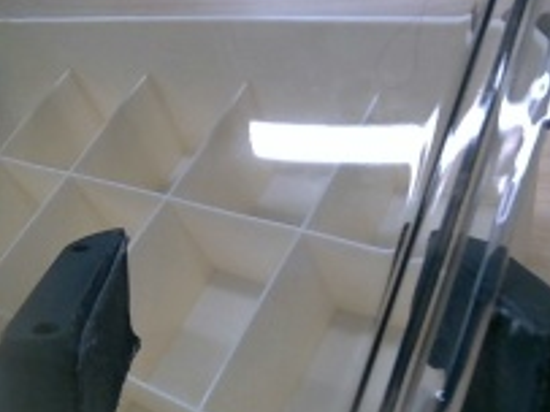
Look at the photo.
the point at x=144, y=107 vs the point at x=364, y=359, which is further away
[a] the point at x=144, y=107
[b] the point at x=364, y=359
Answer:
a
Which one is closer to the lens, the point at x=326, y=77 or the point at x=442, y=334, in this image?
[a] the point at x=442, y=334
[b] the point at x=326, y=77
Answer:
a
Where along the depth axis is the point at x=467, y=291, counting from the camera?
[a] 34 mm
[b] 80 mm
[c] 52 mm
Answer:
b
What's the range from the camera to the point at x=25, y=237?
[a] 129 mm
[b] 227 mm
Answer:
b
